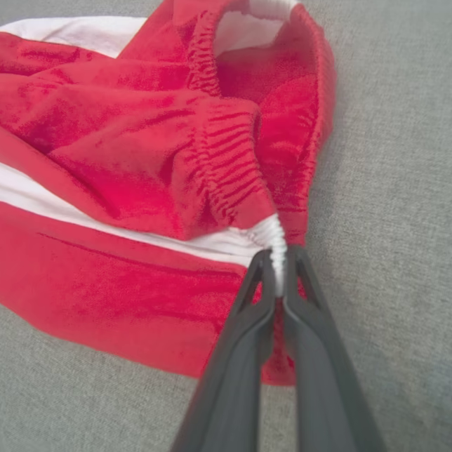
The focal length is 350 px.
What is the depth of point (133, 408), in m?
0.14
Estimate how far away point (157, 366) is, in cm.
13.6
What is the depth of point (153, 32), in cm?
17.7
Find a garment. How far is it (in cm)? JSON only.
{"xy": [98, 186], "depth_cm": 14.4}
